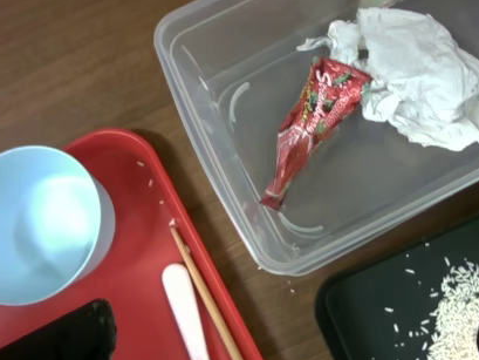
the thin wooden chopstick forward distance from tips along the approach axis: 16.3 centimeters.
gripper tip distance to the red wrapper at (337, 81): 25.3 centimeters.
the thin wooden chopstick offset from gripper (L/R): 7.0 centimeters to the left.
